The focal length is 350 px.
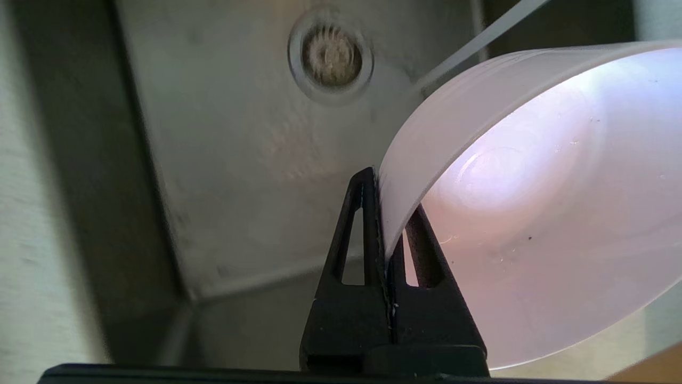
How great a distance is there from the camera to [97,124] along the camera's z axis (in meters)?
0.271

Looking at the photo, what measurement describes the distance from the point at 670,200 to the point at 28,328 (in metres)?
0.317

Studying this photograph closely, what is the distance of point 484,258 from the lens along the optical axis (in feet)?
0.578

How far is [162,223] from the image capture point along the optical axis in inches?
15.46

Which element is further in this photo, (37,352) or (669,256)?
(37,352)

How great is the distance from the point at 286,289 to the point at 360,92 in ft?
0.905

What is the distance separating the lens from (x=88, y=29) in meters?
0.295

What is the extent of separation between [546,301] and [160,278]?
34.1cm

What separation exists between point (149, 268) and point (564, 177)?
338 mm

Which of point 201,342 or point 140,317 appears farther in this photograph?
point 201,342

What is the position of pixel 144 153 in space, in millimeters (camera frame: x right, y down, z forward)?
(-218, -47, 381)

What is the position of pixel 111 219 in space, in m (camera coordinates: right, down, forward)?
(-0.175, 0.018, 0.261)

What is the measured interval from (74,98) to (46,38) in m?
0.038

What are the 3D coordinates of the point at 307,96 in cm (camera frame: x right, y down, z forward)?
(-4.3, -12.9, 44.8)

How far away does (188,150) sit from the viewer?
0.406m

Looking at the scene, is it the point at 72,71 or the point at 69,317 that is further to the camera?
the point at 72,71

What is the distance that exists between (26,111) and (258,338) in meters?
0.271

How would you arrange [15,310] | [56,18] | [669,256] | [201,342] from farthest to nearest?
[201,342] → [56,18] → [15,310] → [669,256]

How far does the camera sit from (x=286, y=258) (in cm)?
45.0

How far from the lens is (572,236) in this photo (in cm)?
16.5

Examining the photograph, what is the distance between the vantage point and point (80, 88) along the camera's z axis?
254mm

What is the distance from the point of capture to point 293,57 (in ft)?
1.442

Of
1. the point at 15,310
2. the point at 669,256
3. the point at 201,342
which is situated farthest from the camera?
the point at 201,342
